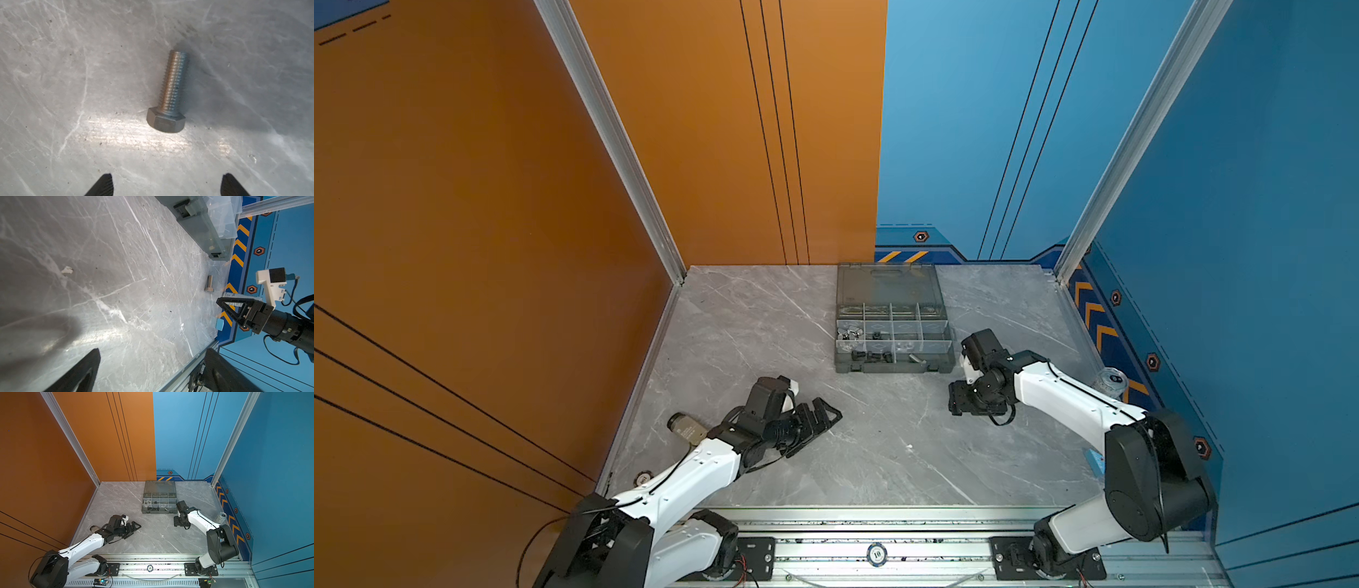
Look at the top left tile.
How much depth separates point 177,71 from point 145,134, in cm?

3.2

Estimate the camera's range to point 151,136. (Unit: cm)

13.9

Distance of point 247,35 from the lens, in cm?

10.7

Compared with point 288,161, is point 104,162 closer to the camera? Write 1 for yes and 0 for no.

0

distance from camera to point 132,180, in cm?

15.3

